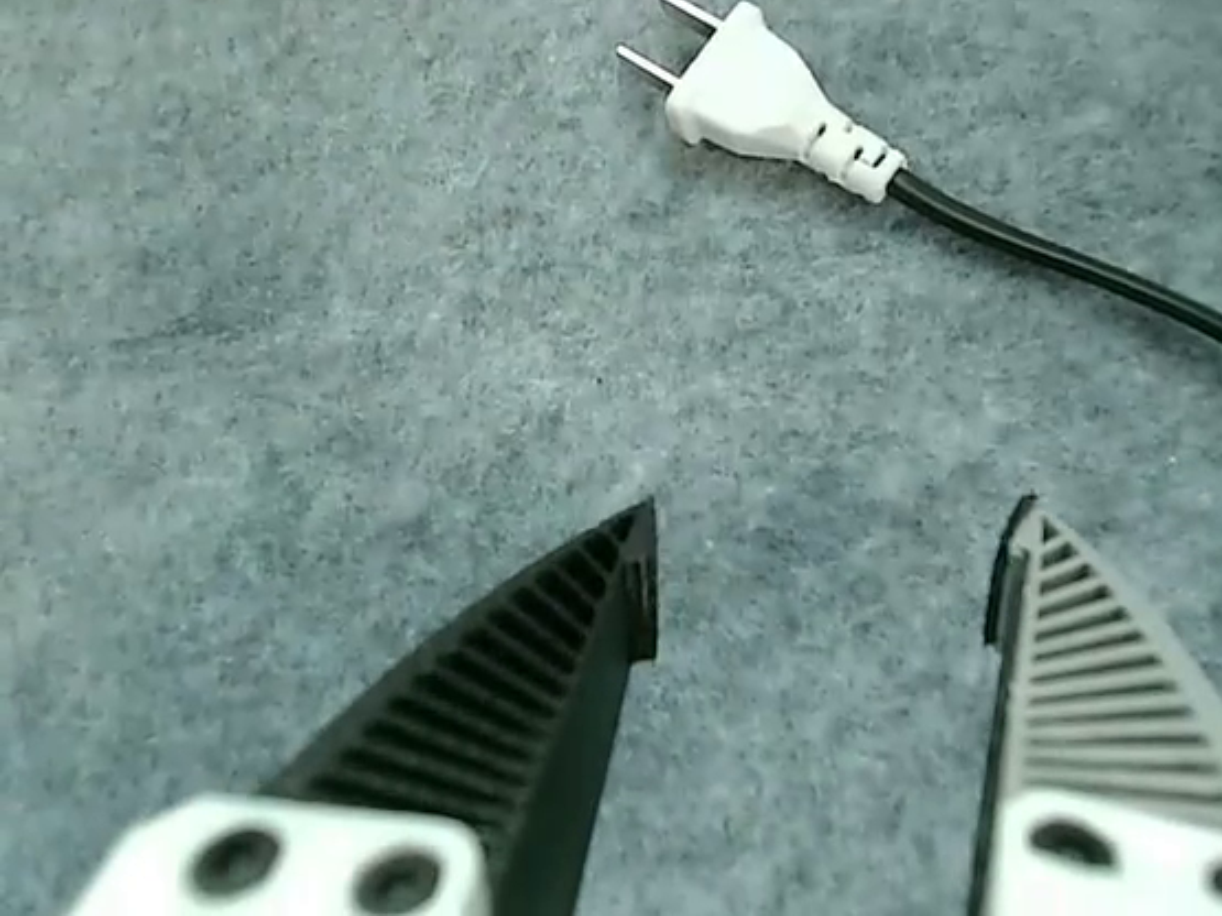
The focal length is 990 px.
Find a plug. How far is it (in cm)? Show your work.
Pixel: (751, 100)
Edge pixels: (721, 146), (805, 62)
Span in the image = √((805 - 721)² + (146 - 62)²) = 119 px
Real span ≈ 1.9 cm
Depth = focal length × real span / span in the image = 990 × 1.9 / 119 = 15.8 cm
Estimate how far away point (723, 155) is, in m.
0.17
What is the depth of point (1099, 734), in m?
0.09
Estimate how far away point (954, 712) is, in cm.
14.5
